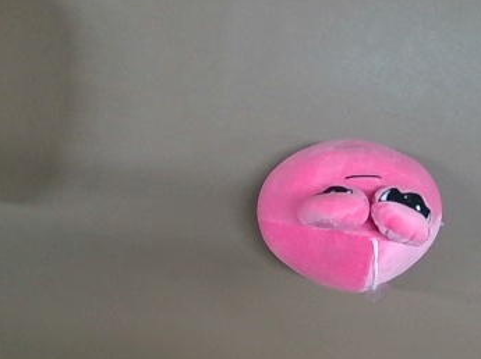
- width of the plush at (349, 208) in scene: 17.4 cm
